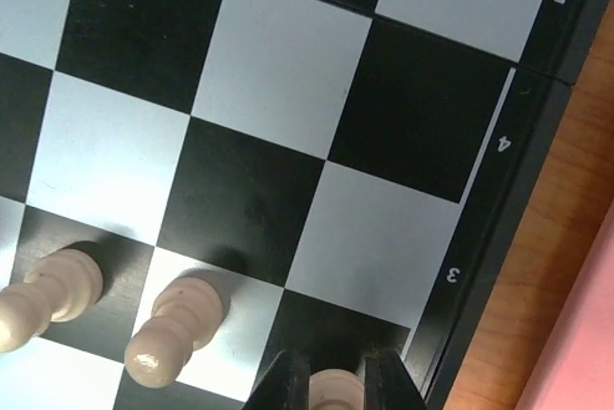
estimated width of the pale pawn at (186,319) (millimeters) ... 11
